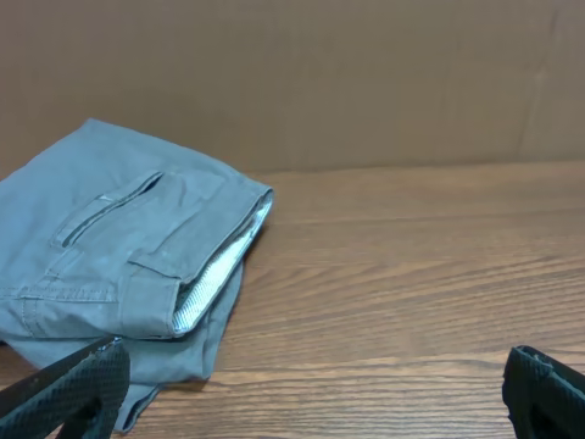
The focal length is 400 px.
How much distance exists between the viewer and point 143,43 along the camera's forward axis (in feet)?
1.695

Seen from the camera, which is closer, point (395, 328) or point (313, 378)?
point (313, 378)

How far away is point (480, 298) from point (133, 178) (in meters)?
0.349

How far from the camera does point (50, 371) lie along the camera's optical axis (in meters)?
0.077

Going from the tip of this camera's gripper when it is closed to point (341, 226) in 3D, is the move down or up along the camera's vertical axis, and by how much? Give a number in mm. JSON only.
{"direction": "up", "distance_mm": 26}

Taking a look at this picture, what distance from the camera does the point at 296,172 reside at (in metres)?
0.611

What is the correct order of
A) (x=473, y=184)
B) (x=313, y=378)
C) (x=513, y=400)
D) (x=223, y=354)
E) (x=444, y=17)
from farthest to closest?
(x=473, y=184)
(x=444, y=17)
(x=223, y=354)
(x=313, y=378)
(x=513, y=400)

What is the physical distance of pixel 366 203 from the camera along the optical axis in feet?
1.705

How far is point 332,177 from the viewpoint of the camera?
59.3cm

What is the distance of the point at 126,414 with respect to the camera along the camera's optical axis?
26.5cm

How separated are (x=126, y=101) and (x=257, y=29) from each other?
206 mm

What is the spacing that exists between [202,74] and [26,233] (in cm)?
30.9

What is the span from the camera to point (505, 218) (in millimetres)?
469

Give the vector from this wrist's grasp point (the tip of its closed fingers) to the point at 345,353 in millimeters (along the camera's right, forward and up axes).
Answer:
(36, 212, -71)

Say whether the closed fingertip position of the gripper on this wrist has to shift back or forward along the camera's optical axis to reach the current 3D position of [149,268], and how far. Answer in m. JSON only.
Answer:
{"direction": "forward", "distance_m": 0.206}

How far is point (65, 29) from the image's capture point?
0.506 metres

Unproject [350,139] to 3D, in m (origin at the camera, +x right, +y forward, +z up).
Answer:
(0.089, 0.596, 0.121)

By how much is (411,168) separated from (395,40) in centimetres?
18.9

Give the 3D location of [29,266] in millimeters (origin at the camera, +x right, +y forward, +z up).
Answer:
(-192, 301, -34)

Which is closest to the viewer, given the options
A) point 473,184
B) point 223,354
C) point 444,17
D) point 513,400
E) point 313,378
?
point 513,400

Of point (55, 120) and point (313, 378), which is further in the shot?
point (55, 120)

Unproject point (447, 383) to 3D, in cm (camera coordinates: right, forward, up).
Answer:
(11.2, 27.7, -11.9)

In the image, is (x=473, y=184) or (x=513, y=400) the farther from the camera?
(x=473, y=184)

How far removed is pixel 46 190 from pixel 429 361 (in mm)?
364

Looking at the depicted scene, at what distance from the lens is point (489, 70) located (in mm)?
547

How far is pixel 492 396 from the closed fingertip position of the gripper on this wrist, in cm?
23.5

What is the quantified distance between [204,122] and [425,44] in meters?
0.327
